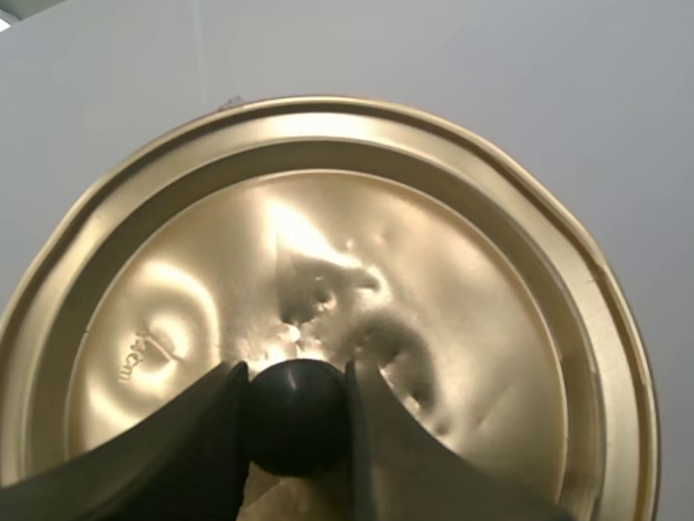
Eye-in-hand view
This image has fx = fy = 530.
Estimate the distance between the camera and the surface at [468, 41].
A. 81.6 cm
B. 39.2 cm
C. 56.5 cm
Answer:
B
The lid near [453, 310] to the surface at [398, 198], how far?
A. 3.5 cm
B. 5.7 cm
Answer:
A
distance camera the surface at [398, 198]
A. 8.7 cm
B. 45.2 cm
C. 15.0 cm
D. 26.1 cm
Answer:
C
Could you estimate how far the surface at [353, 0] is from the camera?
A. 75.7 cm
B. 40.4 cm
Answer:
B
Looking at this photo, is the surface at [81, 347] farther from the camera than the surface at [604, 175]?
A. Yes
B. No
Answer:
B
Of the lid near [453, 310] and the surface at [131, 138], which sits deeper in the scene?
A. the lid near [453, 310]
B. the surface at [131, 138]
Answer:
B
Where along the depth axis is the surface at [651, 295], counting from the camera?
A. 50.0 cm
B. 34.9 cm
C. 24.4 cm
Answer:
B
